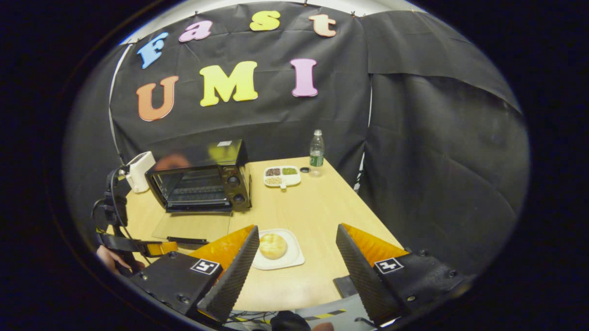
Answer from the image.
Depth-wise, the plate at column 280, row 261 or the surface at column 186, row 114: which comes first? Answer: the plate at column 280, row 261
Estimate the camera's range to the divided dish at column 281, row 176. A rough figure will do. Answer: 66 cm
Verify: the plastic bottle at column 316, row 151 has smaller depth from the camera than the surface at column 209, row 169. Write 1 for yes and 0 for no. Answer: 0
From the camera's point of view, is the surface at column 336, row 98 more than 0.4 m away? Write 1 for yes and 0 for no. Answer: 1
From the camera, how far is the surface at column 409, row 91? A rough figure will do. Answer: 60 cm
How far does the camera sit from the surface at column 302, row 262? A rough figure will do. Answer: 31 cm
